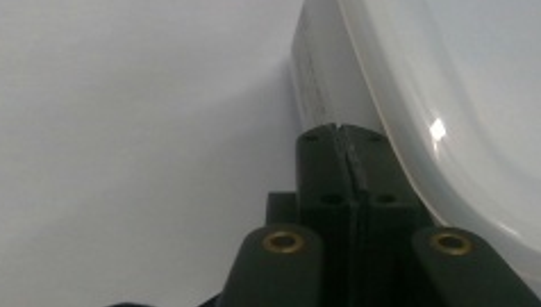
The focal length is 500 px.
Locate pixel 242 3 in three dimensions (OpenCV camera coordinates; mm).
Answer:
(-10, -54, 181)

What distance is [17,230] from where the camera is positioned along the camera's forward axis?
128 millimetres

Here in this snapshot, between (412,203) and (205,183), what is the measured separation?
2.83 inches

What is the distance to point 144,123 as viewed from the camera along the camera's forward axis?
0.491 ft

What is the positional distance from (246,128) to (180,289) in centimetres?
5.3

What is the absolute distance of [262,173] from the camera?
14.8 cm

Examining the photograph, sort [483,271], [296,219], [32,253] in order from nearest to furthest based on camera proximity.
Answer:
1. [483,271]
2. [296,219]
3. [32,253]

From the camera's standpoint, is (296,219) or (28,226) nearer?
(296,219)

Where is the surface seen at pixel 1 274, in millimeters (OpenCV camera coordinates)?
(-65, 29, 122)

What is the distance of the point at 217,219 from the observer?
5.45 inches

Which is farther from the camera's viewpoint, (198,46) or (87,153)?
(198,46)

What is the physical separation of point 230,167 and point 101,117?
0.040 m

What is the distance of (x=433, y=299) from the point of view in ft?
0.220

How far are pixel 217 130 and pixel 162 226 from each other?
0.113 ft

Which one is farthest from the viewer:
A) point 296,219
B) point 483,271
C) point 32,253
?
point 32,253

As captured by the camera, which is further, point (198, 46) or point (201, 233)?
point (198, 46)

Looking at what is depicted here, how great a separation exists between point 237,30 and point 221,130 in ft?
0.136

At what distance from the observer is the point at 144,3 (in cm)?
17.3

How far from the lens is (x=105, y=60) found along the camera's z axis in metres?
0.159

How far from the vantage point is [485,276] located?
68mm

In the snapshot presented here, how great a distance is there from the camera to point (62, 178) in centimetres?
13.7

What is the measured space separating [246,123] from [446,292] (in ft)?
0.328

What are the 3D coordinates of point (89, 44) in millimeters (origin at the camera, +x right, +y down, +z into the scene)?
(-56, -34, 161)
